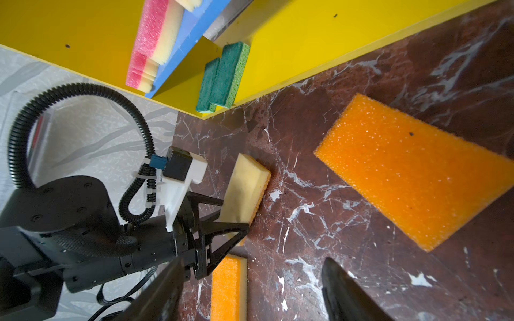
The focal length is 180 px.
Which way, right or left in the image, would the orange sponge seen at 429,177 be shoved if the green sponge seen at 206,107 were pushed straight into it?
right
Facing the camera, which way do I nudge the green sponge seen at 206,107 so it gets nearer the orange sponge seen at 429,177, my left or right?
left
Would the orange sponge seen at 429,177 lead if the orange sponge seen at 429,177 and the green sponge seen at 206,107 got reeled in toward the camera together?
yes
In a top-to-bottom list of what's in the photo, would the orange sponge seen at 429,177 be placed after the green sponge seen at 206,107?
yes
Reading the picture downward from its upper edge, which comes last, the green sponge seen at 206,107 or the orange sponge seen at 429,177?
the orange sponge
